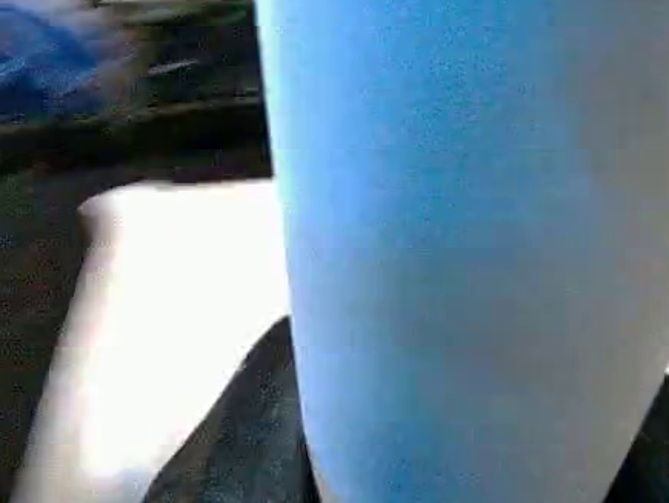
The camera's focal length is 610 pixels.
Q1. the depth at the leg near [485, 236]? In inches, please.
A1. 1.8 in.

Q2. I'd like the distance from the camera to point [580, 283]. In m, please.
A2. Close to 0.047 m.

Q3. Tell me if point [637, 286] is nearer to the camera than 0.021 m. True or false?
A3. false

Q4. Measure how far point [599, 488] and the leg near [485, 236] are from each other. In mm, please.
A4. Looks like 41 mm.

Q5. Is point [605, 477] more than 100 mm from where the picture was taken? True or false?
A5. false

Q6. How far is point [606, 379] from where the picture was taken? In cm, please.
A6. The camera is 5.3 cm from point [606, 379].

